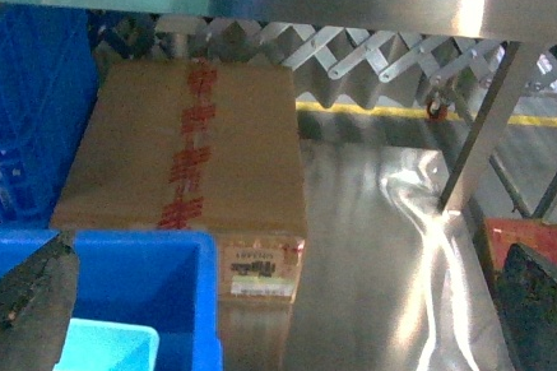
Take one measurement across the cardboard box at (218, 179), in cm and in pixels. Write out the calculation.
True size ≈ 37.1 cm
Edges: (72, 169), (302, 186)
Size in pixels = sqrt((302 - 72)^2 + (186 - 169)^2) = 231 px
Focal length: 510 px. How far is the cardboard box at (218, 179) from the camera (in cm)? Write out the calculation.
Distance from the camera = focal length * true size / size in pixels = 510 * 37.1 / 231 = 81.9 cm
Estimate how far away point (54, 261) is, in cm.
8.6
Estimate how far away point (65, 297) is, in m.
0.092
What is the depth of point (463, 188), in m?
0.967
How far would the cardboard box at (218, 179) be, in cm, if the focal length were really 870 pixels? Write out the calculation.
Distance from the camera = focal length * true size / size in pixels = 870 * 37.1 / 231 = 139.7 cm
